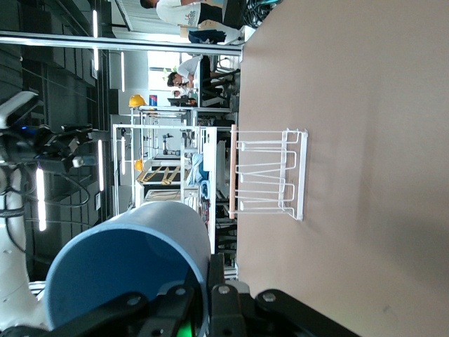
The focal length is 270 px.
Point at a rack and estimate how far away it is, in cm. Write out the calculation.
Location: (269, 172)
Edges: (265, 214), (269, 131)
Apparent size = sqrt((269 - 265)^2 + (214 - 131)^2) = 83 px
Actual size ≈ 30.2 cm
Depth = focal length * actual size / apparent size = 270 * 30.2 / 83 = 98.2 cm
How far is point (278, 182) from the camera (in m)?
0.868
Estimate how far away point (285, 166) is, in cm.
81.6
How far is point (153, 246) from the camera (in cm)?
21.1
